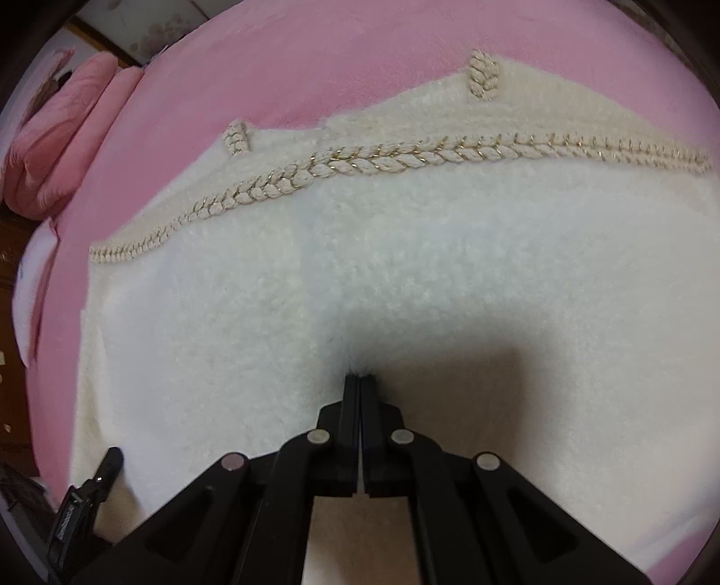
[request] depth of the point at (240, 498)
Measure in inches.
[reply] About 2.2in.
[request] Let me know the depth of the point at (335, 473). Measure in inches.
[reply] The depth is 2.7in.
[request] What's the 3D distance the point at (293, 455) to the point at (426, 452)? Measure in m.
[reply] The distance is about 0.039m.
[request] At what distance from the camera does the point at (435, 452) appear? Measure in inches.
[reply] The depth is 2.8in.
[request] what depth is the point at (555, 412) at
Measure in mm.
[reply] It's about 90mm away.
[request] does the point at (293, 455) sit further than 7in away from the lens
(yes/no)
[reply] No
